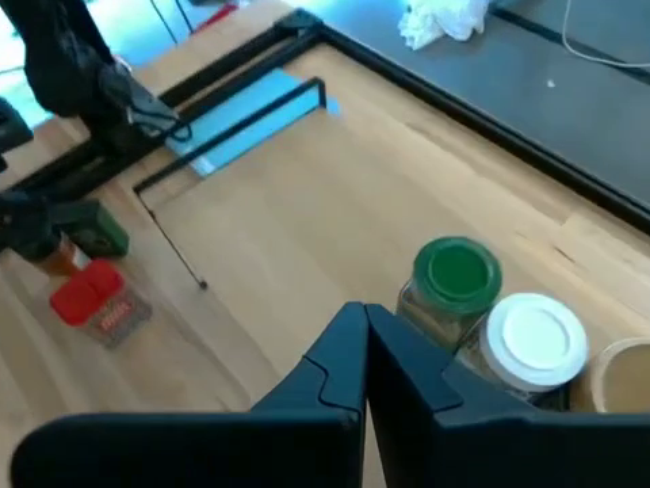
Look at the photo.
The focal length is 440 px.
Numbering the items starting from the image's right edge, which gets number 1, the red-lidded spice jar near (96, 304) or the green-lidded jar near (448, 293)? the green-lidded jar
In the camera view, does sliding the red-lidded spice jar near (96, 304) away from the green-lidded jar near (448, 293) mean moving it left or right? left
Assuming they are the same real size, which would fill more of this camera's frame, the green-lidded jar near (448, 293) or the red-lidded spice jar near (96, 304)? the green-lidded jar
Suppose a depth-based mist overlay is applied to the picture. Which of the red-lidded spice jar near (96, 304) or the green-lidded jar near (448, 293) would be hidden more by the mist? the red-lidded spice jar
